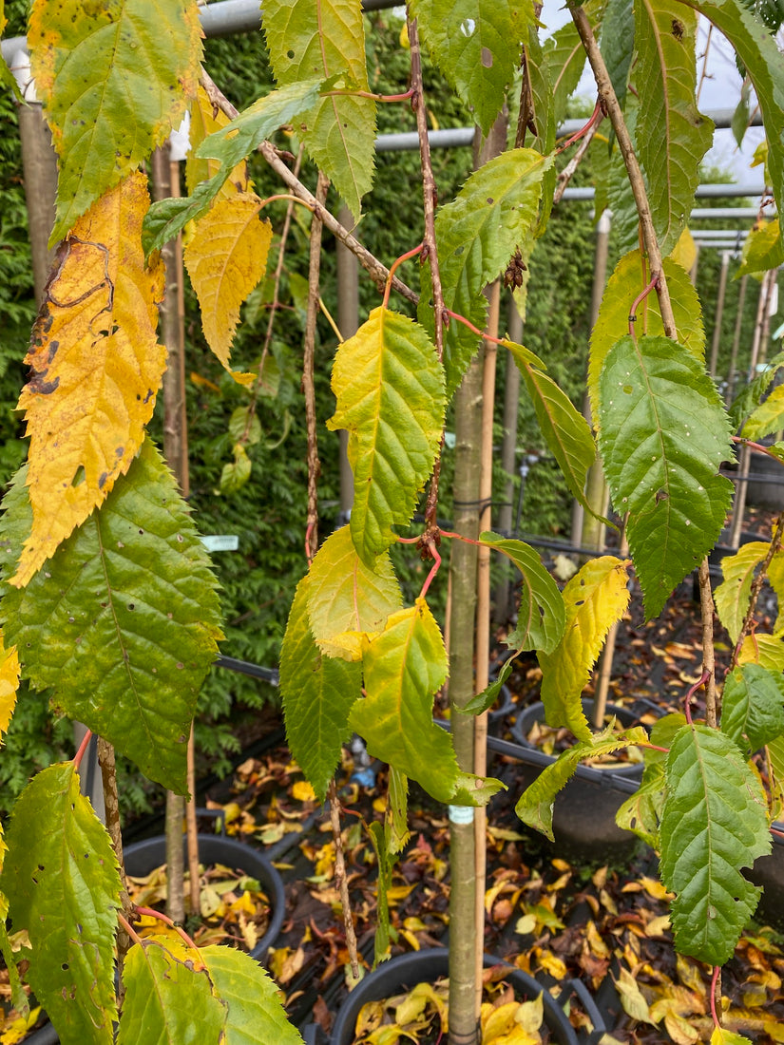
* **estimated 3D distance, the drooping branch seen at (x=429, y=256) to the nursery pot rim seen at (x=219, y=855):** 1.2 metres.
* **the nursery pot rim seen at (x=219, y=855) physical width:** 0.4 metres.
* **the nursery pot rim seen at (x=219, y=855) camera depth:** 1.4 metres.
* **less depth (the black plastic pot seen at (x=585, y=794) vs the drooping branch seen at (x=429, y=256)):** The drooping branch.
